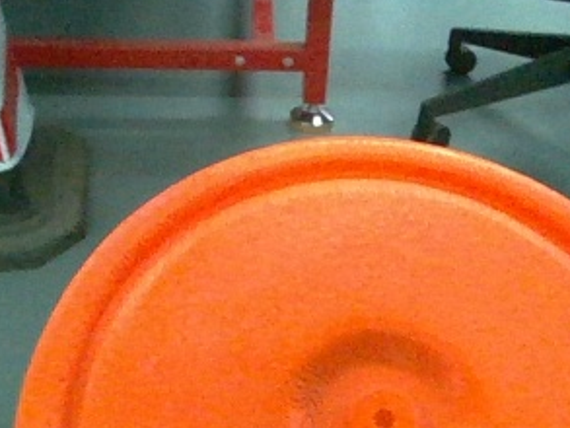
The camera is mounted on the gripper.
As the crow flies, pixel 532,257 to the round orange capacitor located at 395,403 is 0.7 inches.
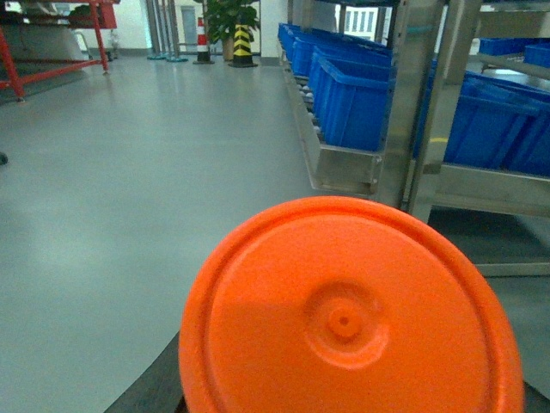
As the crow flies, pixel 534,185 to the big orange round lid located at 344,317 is 39.1 inches.
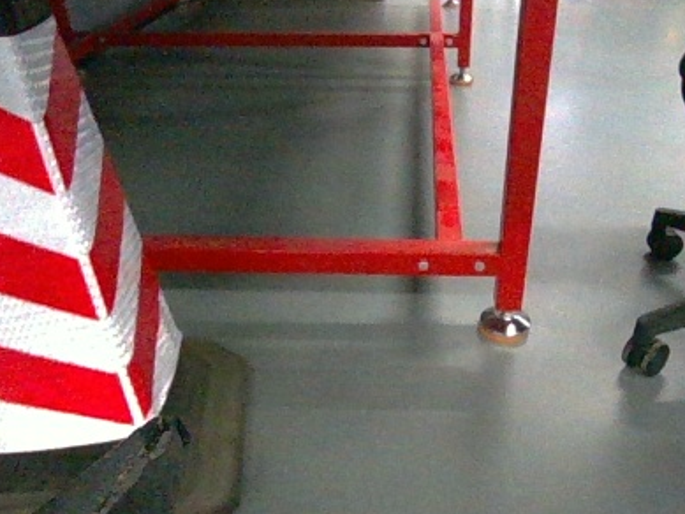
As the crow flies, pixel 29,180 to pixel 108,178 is 4.7 inches.
